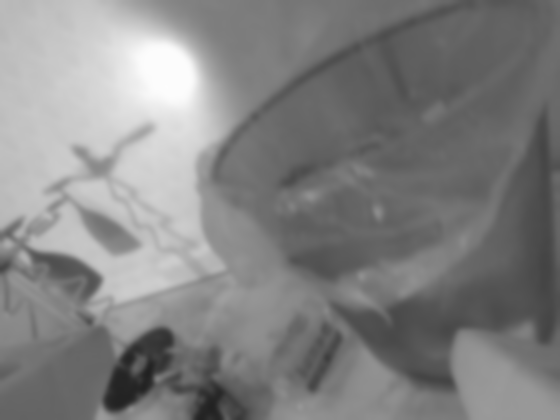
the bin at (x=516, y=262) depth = 24 centimeters
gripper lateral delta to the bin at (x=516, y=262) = Right 16 centimeters
